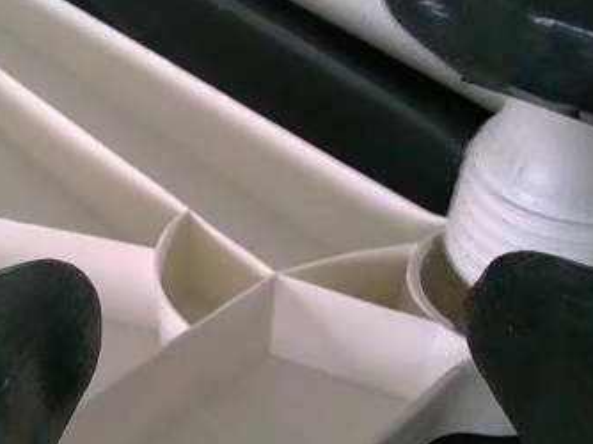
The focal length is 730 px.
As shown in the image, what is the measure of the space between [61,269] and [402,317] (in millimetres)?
111

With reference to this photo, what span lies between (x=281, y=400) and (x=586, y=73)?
11.5 centimetres

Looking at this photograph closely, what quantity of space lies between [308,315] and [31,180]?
4.81 inches

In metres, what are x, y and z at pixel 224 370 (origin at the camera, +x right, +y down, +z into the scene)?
(-0.020, 0.040, 0.194)

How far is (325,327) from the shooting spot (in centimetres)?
19.6

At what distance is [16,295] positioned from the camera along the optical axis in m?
0.080

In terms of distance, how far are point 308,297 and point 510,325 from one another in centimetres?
10.5

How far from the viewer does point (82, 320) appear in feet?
0.295

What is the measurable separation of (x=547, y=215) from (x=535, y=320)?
79 millimetres

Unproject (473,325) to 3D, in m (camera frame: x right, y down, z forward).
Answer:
(0.024, 0.014, 0.102)

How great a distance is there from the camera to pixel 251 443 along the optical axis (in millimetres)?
183

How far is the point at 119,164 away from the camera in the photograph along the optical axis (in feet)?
0.747

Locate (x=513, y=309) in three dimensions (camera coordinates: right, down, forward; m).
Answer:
(0.027, 0.011, 0.092)

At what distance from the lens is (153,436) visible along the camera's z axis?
18.2cm

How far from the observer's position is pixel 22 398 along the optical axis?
0.072 metres

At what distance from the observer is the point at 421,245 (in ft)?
0.667

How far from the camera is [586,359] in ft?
0.251
